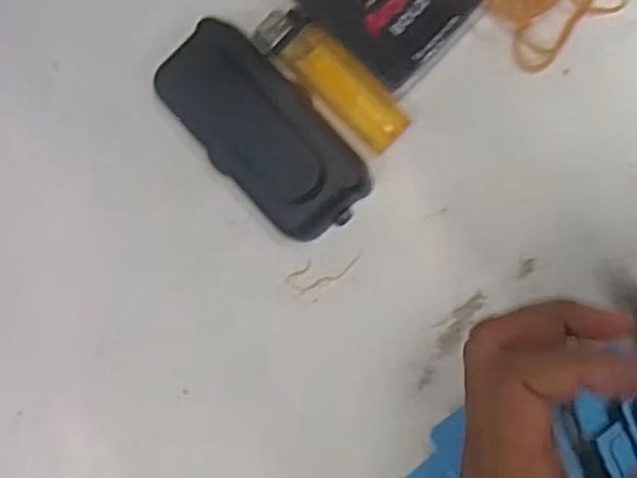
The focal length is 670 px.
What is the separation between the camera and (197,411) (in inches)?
12.74

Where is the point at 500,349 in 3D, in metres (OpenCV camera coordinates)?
(0.062, 0.038, 0.227)

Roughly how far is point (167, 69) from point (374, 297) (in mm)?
139

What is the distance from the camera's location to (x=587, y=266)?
0.923ft

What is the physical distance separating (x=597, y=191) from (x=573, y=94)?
4.5cm

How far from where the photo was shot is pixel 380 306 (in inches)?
12.00

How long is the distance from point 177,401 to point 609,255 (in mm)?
207

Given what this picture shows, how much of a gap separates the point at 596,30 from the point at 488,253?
0.111 meters

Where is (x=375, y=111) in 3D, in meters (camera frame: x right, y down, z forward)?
(0.026, -0.058, 0.300)

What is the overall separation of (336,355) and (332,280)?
34 millimetres

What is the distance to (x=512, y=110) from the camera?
0.293 metres

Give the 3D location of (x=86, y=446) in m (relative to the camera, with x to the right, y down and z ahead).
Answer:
(-0.109, 0.097, 0.336)

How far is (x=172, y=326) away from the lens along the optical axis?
32.8 cm

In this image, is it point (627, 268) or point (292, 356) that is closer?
point (627, 268)

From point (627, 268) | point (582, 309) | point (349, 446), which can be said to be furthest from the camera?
point (349, 446)

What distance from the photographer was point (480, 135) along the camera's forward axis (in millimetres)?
296

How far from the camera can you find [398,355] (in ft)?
0.992

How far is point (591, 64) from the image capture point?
0.932 feet

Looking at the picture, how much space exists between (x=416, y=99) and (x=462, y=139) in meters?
0.027

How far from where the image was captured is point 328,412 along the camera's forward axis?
31.0 cm

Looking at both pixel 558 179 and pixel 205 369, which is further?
pixel 205 369

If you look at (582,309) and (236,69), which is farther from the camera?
(236,69)

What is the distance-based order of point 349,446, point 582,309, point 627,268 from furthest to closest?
point 349,446 → point 627,268 → point 582,309
